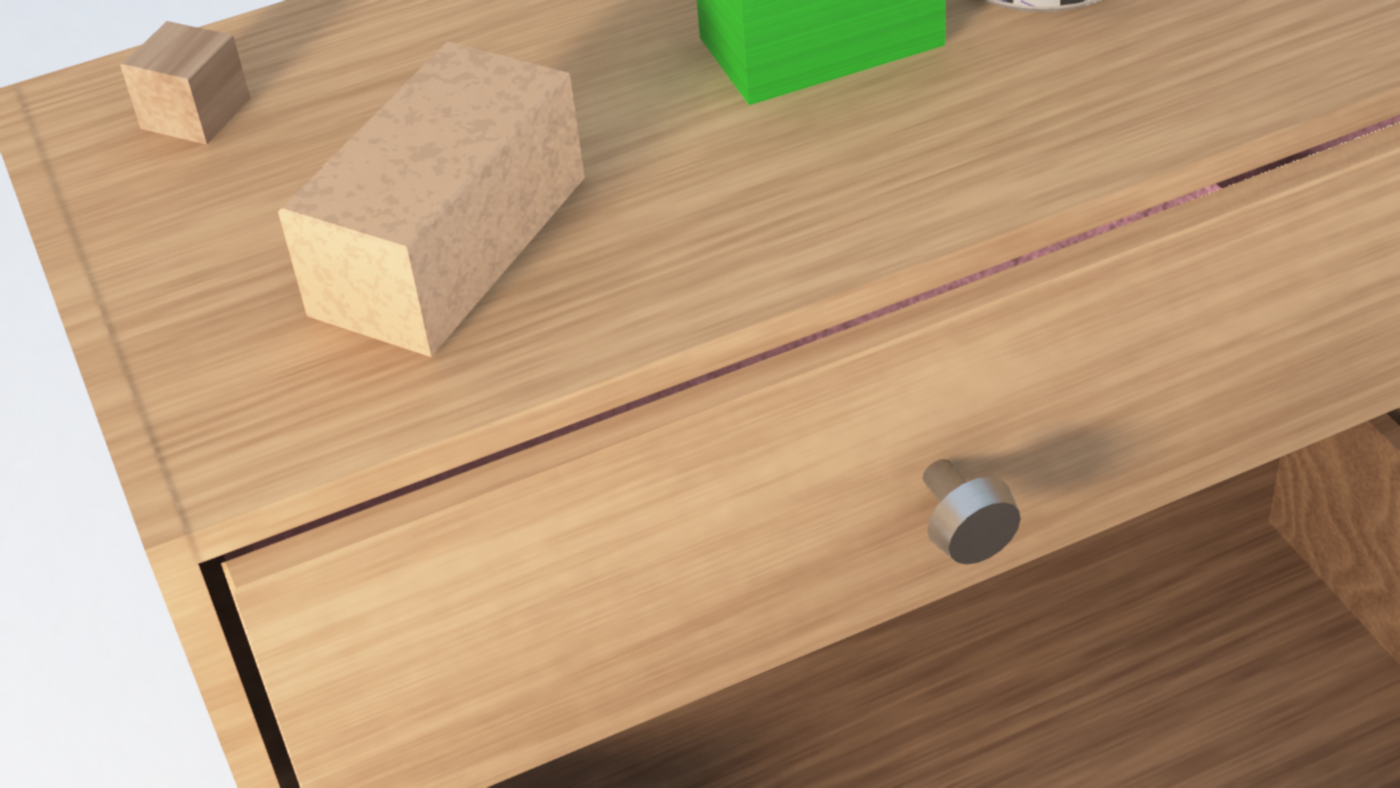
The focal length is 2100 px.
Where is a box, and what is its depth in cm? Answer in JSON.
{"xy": [434, 197], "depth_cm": 55.7}
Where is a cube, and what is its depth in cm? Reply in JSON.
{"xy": [186, 82], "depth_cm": 63.0}
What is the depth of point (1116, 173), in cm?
60.6
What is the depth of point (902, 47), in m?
0.65
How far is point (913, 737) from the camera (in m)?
0.79
